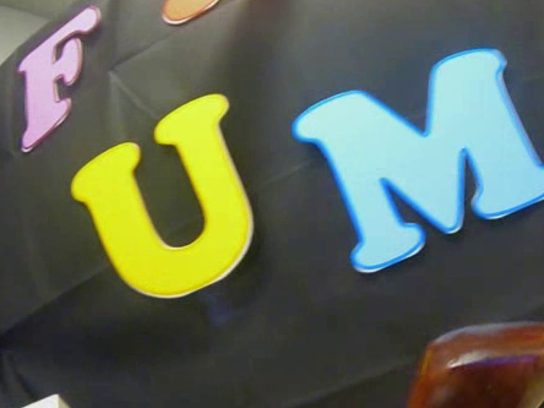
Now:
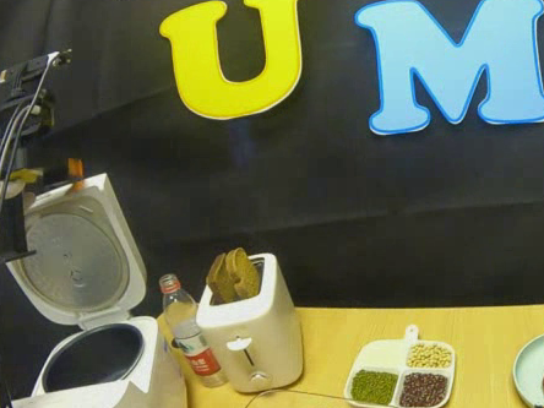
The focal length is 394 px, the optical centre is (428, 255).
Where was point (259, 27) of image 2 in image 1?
[183, 169]
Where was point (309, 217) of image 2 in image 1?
[321, 387]
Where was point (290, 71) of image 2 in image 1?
[239, 219]
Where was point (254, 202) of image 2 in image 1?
[250, 385]
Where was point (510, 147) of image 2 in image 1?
[524, 238]
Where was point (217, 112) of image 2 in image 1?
[169, 288]
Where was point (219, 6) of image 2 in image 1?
[131, 150]
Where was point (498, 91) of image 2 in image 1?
[488, 176]
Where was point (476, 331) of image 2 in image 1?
out of view
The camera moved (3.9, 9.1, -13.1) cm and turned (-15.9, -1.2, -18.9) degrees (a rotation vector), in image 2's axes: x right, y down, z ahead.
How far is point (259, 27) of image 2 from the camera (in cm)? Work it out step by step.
In image 1: (183, 169)
Lens distortion: too large to triangulate
Depth by eye ≈ 56.9 cm
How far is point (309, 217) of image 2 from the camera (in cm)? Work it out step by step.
In image 1: (321, 387)
Lens distortion: too large to triangulate
Depth by eye ≈ 74.4 cm
